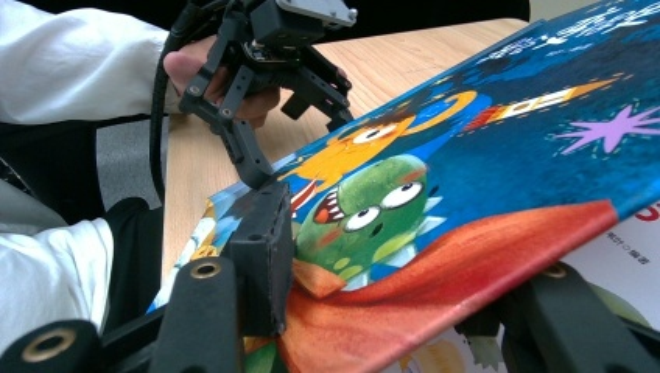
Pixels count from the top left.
distance camera to the surface at (145, 76)	30.6 cm
more distant of the surface at (246, 80) / the surface at (492, 317)	the surface at (246, 80)
farther from viewpoint the surface at (80, 347) vs the surface at (277, 322)	the surface at (277, 322)
